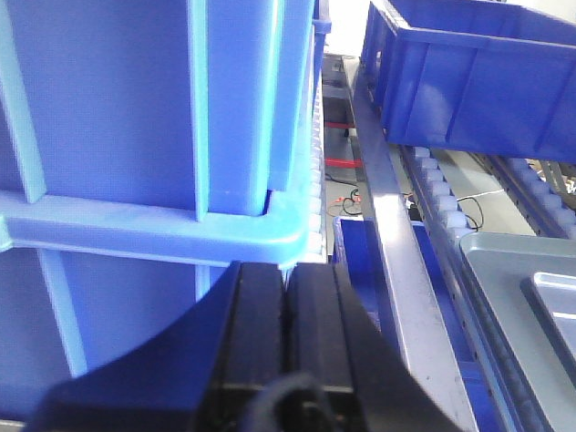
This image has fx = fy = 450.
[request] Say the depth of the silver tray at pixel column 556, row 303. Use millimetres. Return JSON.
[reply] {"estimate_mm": 378}
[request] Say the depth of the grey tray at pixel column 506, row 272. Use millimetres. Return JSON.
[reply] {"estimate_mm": 418}
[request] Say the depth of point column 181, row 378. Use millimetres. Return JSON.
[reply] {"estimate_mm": 66}
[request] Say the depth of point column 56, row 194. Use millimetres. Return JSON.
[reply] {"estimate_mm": 199}
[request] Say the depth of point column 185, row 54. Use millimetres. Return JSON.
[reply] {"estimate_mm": 164}
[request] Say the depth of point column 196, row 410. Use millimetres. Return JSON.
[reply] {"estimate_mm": 57}
